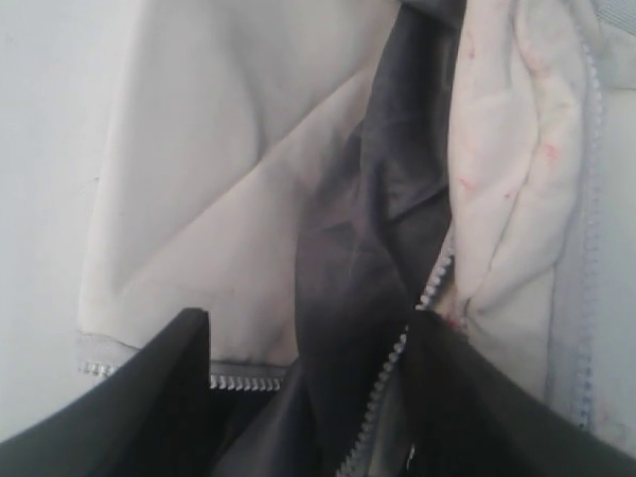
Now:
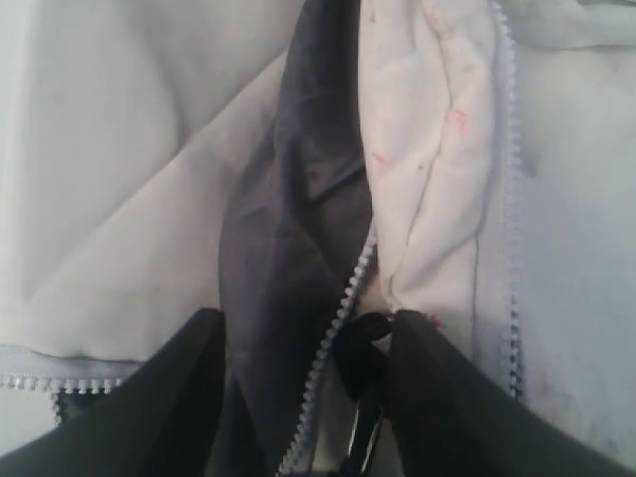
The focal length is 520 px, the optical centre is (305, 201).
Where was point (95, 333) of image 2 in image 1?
hidden
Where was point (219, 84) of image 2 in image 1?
[297, 100]
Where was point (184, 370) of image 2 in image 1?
on the gripper
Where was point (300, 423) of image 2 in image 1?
[362, 431]
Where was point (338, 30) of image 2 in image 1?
[424, 59]
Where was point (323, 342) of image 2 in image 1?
[391, 356]
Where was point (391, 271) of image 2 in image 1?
[470, 294]
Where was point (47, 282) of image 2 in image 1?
[133, 277]
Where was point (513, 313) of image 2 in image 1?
[588, 341]
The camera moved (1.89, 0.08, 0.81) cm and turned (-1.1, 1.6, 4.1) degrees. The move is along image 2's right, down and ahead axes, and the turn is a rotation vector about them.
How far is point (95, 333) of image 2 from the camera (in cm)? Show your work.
In image 1: hidden, so can't triangulate
Depth ≈ 15.6 cm
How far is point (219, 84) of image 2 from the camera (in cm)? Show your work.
In image 1: (297, 100)
Lens distortion: small
With the camera's turn undone = (297, 100) rotated by (1.1, -1.6, -4.1) degrees = (275, 91)
Shift in x = 275 − 219 = 56 px
Pixels from centre = 275 − 305 = -30 px
Depth = (focal length × move right − pixels from centre × move ahead) / shift = (520 × 1.89 − (-30) × 0.81) / 56 = (982.8 − (-24.3)) / 56 = 1007.1 / 56 = 18.0 cm
